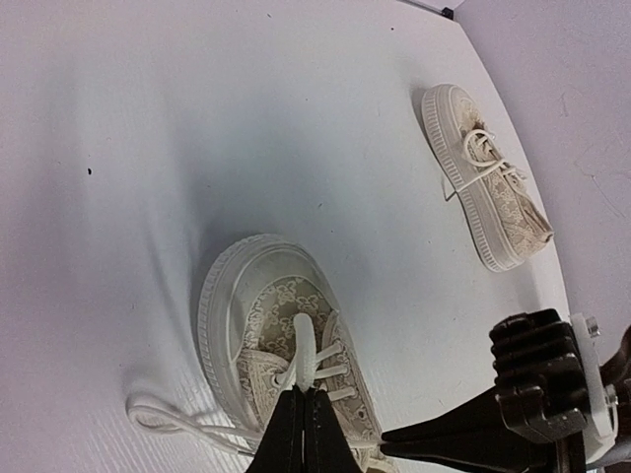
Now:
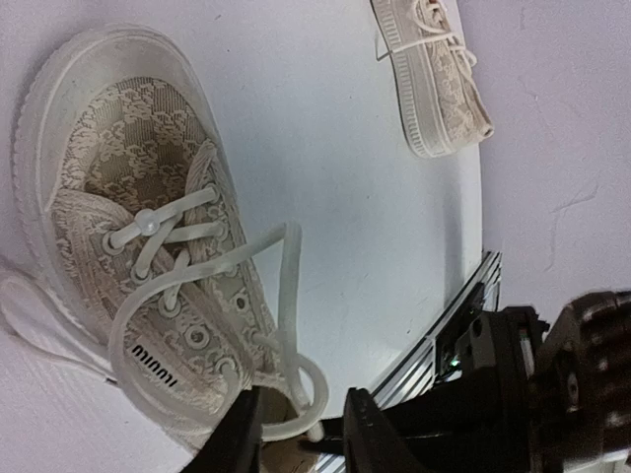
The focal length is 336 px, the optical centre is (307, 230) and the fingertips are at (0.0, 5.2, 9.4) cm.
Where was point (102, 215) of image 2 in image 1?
[271, 364]
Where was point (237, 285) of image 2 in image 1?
[358, 403]
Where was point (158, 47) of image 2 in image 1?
[295, 255]
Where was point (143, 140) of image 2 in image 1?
[290, 314]
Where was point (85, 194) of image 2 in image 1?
[260, 352]
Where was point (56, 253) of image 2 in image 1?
[239, 386]
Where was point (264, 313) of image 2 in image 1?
[376, 420]
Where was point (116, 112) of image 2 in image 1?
[274, 300]
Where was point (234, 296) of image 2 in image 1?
[356, 410]
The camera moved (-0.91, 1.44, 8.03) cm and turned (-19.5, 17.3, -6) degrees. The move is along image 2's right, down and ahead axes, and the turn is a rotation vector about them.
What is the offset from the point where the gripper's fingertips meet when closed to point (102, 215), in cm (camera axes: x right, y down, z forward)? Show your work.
Same point in image 1: (271, 364)
Lens distortion: too large to triangulate
Depth ≈ 10.5 cm
Right of the camera ≈ -7.3 cm
Down from the camera ≈ -0.5 cm
From the fingertips = (right, down, depth) − fingertips = (-7.3, -0.5, 10.5) − (0.0, 5.2, 9.4) = (-7.3, -5.7, 1.1) cm
Is that point where the fingertips would close? no
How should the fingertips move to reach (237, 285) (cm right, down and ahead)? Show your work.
Same point in image 1: (358, 403)
Lens distortion: too large to triangulate
Depth ≈ 13.9 cm
Right of the camera = (x − centre x) × depth ÷ focal length = (237 − 307) × 13.9 ÷ 336 = -2.9 cm
Down from the camera = (y − centre y) × depth ÷ focal length = (285 − 230) × 13.9 ÷ 336 = 2.3 cm
From the fingertips = (right, down, depth) − fingertips = (-2.9, 2.3, 13.9) − (0.0, 5.2, 9.4) = (-2.9, -2.9, 4.5) cm
Is that point where the fingertips would close? no
